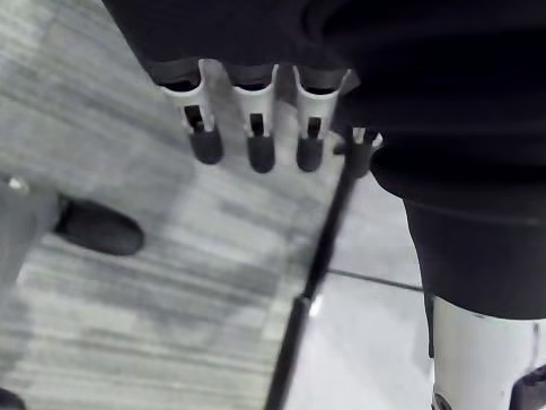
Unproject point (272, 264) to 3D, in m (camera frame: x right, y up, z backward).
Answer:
(-0.001, -0.123, -0.686)

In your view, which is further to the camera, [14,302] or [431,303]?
[14,302]

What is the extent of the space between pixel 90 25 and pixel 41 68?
0.10m

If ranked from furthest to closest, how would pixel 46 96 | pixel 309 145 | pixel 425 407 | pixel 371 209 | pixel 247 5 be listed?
pixel 371 209
pixel 46 96
pixel 425 407
pixel 309 145
pixel 247 5

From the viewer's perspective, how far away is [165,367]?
1.901ft

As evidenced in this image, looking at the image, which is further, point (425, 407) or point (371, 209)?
point (371, 209)

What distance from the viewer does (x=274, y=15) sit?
0.244 ft

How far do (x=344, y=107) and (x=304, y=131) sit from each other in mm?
102

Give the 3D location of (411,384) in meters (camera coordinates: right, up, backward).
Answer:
(0.191, -0.248, -0.441)

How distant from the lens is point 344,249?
26.49 inches

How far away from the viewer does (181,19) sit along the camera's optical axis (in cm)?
8.1

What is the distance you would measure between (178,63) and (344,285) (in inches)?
22.45

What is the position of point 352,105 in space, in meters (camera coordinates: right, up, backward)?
(0.015, 0.019, -0.068)

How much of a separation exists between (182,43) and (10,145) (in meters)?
0.54

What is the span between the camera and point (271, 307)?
0.68m

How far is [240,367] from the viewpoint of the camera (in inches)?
25.39

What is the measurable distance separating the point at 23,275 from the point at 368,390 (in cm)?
53.7

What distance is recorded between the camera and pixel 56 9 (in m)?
0.54

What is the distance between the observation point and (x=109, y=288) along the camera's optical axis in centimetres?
54.9

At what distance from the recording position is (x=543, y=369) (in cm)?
6.6

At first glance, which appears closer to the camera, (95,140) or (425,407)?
(425,407)

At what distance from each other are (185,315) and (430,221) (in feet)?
1.96

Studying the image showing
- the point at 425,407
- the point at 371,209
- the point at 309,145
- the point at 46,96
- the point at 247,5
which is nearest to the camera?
the point at 247,5
